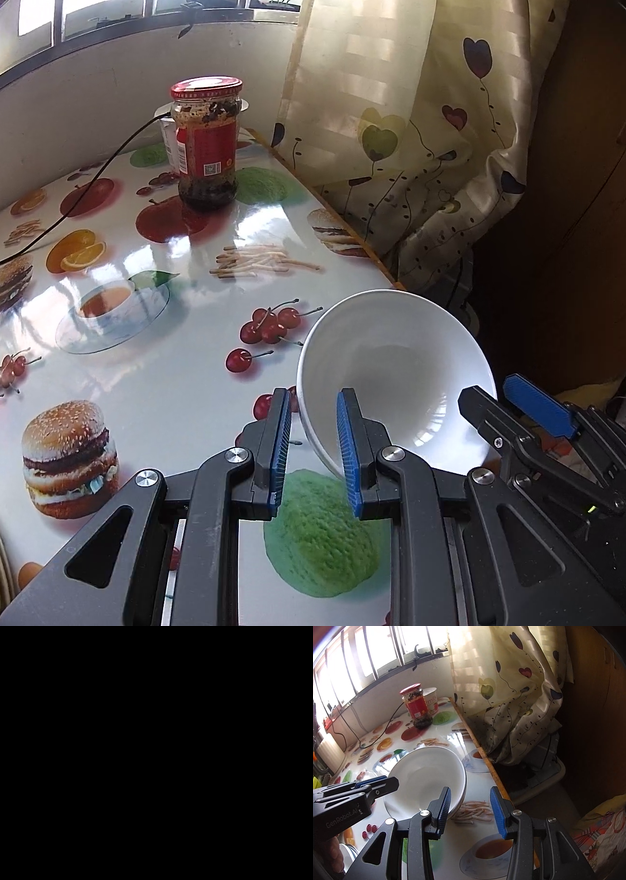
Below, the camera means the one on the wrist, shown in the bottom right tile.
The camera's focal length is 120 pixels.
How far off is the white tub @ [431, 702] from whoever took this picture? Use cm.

36.8 cm

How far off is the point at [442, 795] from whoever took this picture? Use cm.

10.1 cm

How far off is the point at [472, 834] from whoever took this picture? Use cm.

14.4 cm

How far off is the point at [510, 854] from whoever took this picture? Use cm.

11.5 cm

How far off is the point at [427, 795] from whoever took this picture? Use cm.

16.3 cm

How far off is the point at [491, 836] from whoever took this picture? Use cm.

13.8 cm

